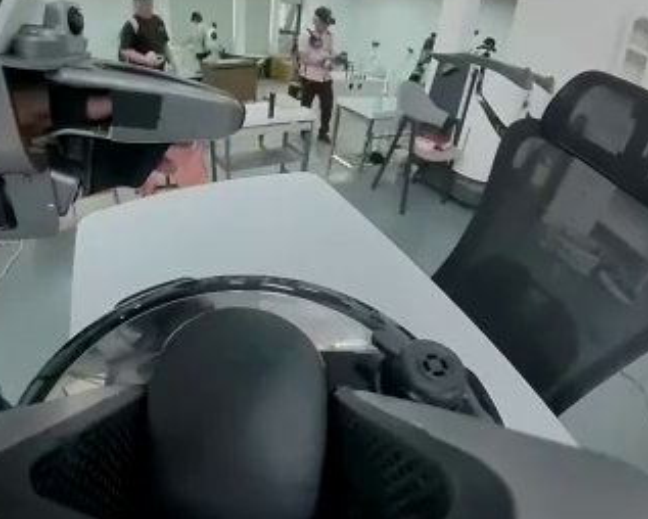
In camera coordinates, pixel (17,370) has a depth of 100 cm.
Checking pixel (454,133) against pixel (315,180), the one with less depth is pixel (315,180).
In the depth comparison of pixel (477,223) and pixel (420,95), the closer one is pixel (477,223).
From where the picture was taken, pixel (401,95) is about 209 cm away.
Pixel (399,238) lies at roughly 212 cm from the camera.
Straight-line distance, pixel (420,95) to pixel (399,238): 112 cm.
